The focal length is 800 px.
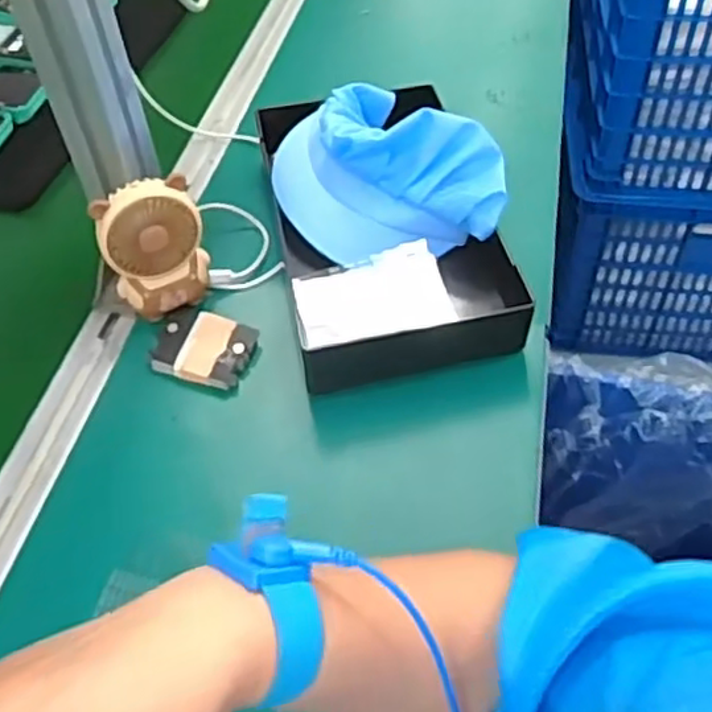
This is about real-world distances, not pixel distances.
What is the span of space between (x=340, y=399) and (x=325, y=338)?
0.144 ft

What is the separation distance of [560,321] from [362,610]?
127.4cm

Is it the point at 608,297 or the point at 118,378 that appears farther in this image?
the point at 608,297

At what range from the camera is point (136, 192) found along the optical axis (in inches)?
21.71

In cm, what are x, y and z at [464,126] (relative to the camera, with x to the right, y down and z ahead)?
(8.8, -18.7, 61.1)

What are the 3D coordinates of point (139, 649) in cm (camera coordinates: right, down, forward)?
(-6.7, 8.7, 28.2)

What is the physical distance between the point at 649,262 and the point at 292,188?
0.914m

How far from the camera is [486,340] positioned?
596 millimetres

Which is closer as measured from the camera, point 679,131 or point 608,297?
point 679,131

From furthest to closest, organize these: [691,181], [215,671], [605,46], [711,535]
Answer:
[691,181] → [605,46] → [711,535] → [215,671]

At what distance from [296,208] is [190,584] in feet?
1.248

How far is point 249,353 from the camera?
60.3cm

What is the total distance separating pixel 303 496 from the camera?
570 mm

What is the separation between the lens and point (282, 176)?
652 millimetres

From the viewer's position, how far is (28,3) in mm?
455

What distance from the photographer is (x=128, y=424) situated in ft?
1.903

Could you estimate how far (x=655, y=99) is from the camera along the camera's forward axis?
42.14 inches

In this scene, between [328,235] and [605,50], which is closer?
[328,235]

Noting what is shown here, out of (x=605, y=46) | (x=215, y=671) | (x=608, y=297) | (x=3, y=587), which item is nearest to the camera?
(x=215, y=671)

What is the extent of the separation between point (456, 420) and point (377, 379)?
6.4 centimetres

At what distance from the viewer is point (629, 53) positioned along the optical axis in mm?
1026

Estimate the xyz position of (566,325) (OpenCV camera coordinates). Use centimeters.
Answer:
(41.0, -7.2, 154.6)

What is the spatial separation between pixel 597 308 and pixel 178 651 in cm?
130.8
